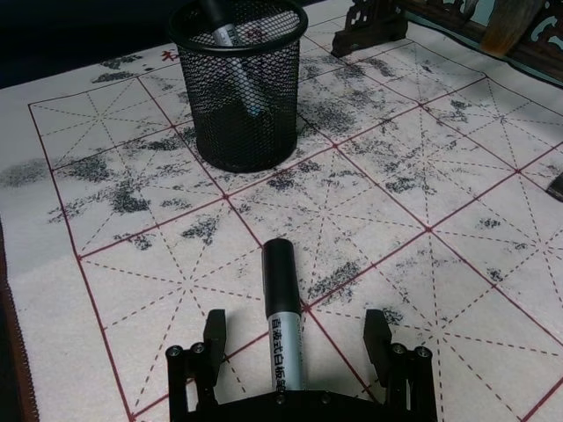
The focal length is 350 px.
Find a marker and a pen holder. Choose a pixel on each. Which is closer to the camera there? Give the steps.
Marker: pixel (282, 327), depth ≈ 17.0 cm
Pen holder: pixel (242, 98), depth ≈ 21.7 cm
Depths: 17.0 < 21.7
Answer: marker
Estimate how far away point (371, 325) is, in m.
0.149
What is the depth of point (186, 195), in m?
0.248
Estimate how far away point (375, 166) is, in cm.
26.7
